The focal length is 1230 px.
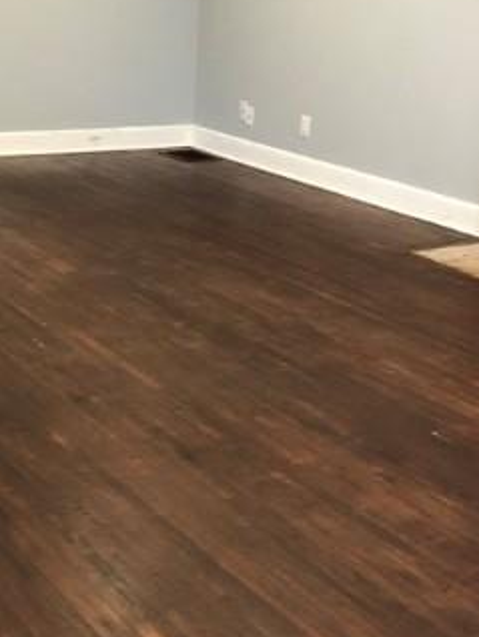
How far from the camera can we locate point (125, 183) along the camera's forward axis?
23.8 ft

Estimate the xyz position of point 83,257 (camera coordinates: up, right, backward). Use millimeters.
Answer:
(281, -719, -5608)

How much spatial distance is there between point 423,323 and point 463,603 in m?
2.17

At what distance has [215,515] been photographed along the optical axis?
323cm

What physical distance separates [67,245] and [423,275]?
166 centimetres

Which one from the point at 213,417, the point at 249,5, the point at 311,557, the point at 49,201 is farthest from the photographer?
the point at 249,5

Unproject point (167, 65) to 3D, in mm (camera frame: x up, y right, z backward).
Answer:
(1730, -493, -8331)

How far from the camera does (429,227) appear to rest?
6.58 metres

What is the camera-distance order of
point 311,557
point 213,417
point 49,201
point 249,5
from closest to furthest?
point 311,557 → point 213,417 → point 49,201 → point 249,5

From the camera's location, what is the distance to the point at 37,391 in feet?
13.1

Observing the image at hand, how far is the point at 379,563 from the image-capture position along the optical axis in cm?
304

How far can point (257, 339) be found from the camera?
4647 millimetres

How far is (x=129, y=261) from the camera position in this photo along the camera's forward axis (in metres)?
5.59

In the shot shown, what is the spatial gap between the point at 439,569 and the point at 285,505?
47 cm

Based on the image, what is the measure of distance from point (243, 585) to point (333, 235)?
3.61 m

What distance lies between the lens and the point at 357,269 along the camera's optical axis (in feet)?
18.7

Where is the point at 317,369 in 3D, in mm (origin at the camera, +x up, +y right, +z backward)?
(-179, 273, -4369)

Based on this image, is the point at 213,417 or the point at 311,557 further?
the point at 213,417

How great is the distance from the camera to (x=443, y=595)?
291 cm

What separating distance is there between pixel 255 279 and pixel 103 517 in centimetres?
241

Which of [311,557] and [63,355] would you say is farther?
[63,355]

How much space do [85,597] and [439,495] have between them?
3.68ft

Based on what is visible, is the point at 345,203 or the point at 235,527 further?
the point at 345,203
